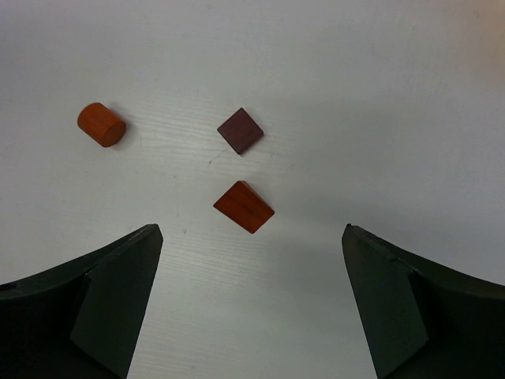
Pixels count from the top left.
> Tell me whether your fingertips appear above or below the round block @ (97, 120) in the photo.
below
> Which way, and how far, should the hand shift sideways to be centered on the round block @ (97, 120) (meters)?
0.131 m left
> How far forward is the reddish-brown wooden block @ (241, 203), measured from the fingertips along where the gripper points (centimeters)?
7.8 cm
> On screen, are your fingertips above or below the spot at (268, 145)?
below
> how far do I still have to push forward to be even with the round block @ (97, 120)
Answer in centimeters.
13.3 cm
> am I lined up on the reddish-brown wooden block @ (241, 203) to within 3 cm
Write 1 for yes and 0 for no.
0
